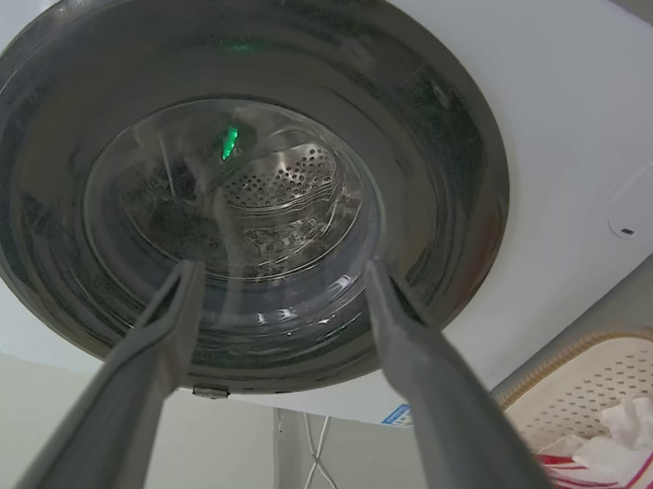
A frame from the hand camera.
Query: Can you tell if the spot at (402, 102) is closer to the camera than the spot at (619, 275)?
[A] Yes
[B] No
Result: A
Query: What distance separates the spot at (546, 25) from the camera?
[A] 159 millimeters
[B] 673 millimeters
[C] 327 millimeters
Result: C
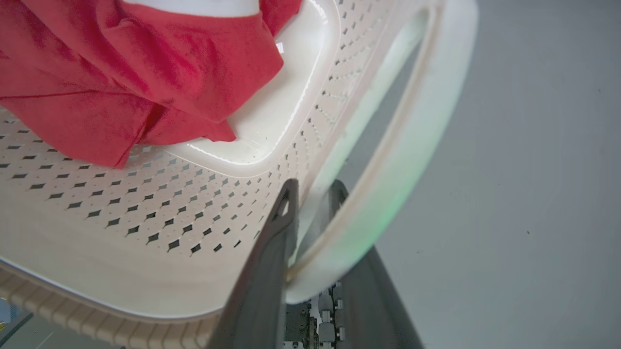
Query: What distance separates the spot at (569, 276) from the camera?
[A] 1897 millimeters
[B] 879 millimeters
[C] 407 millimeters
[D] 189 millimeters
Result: C
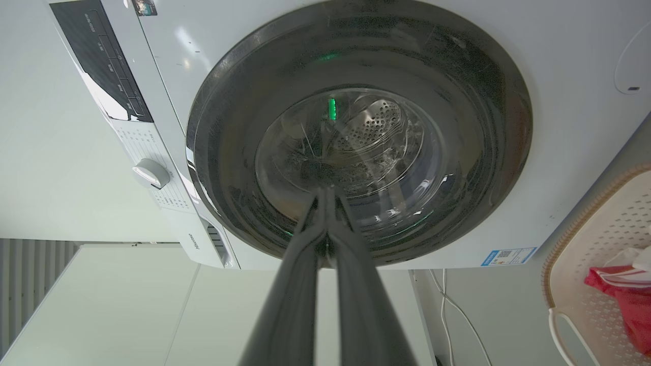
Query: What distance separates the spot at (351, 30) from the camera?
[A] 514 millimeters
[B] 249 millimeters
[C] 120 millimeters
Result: B
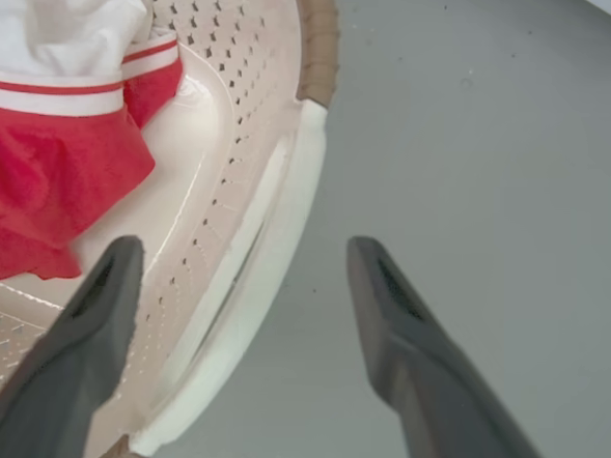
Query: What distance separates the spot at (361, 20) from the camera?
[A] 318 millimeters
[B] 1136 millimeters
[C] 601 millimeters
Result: A
